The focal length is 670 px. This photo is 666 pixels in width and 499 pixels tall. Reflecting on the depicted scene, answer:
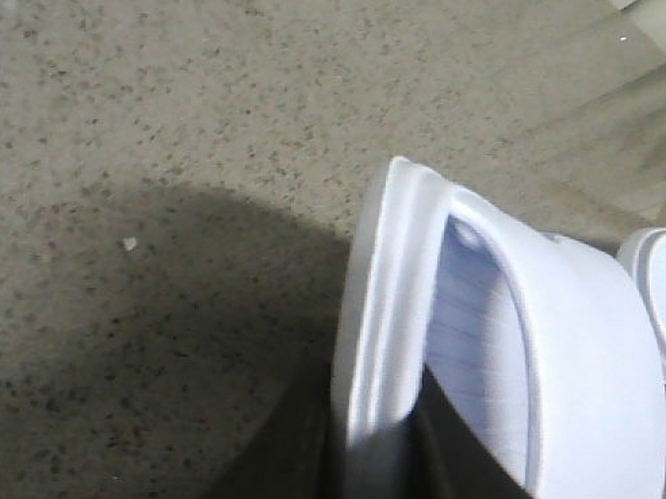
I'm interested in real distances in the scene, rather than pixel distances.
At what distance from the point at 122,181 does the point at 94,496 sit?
8.8 centimetres

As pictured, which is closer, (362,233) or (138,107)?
(362,233)

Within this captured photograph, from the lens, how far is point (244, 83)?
0.255m

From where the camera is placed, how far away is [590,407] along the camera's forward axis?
0.489ft

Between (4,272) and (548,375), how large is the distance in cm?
13.2

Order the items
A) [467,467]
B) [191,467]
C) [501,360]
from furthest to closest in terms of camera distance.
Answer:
[191,467] → [501,360] → [467,467]

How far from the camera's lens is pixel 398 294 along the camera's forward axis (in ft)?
0.320

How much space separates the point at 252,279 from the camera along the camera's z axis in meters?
0.228

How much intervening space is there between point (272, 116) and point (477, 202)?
141mm

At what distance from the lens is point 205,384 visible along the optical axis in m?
0.203

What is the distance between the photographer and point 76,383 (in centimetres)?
17.7

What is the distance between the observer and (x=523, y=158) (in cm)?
42.0

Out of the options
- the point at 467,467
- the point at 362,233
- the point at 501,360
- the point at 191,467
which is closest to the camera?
the point at 467,467

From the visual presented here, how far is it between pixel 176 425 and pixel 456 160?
0.220m

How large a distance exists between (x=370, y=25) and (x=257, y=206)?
0.473 ft

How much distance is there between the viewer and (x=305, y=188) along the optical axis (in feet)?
0.858

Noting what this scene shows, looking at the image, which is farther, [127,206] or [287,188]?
[287,188]

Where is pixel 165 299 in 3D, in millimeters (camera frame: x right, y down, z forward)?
(-50, 15, 202)

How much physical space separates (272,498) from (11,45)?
0.168 meters

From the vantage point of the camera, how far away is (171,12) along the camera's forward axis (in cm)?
24.0

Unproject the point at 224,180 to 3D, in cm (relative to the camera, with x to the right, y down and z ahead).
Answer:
(-3.8, -2.4, 23.3)

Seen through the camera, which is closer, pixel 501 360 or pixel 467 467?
pixel 467 467

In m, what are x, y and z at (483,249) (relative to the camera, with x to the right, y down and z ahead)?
(0.034, 0.000, 0.150)
